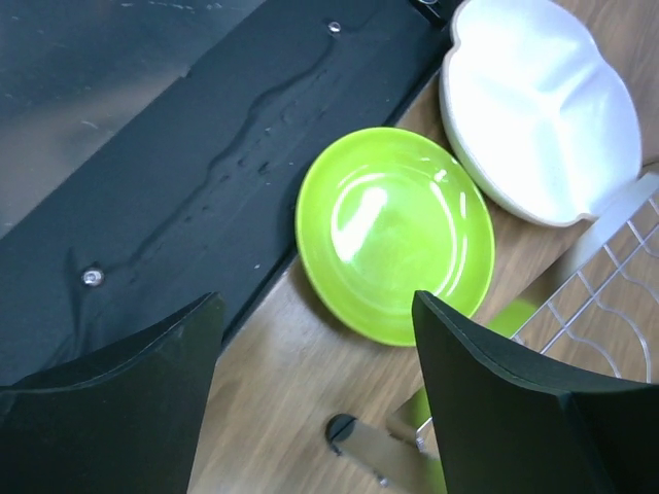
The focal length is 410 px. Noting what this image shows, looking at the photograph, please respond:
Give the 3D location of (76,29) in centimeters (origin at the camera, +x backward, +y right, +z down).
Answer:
(-23.8, -15.2, -13.1)

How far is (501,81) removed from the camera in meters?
0.318

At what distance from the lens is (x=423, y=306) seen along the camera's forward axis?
13.1 cm

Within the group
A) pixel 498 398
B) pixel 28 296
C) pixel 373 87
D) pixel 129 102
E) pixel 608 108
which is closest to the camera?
pixel 498 398

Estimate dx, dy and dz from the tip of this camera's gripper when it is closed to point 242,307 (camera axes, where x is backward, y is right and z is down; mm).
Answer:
(-94, -48, 15)

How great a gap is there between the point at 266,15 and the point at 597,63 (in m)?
0.298

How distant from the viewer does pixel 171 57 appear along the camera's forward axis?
0.255 metres

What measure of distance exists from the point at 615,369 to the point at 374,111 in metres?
0.296

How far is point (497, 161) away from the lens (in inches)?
12.03

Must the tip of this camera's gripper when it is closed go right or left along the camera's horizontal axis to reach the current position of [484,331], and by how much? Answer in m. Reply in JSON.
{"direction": "right", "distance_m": 0.044}

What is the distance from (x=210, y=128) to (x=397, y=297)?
164 millimetres

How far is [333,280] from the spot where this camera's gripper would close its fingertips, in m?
0.105

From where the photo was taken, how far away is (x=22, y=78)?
0.222 m

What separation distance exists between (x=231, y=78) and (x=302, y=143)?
6.3 cm

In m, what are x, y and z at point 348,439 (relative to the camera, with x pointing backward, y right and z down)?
(-0.231, 0.009, 0.109)

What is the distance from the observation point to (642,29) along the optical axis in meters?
0.465

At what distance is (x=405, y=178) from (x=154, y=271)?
7.04 inches

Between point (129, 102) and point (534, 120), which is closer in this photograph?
point (129, 102)

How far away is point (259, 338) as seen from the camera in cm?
24.2

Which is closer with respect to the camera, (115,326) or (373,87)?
(115,326)

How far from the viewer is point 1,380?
192mm

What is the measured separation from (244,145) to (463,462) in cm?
22.1

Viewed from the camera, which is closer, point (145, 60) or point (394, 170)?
point (145, 60)

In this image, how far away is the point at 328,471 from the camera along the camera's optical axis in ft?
0.791

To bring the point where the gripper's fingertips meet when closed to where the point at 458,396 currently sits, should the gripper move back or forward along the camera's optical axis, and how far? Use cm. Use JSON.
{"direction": "back", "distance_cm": 5.2}

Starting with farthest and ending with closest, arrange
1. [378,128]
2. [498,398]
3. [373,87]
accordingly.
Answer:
1. [373,87]
2. [378,128]
3. [498,398]

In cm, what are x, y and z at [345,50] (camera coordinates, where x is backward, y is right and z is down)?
(-30.6, 1.0, -15.1)
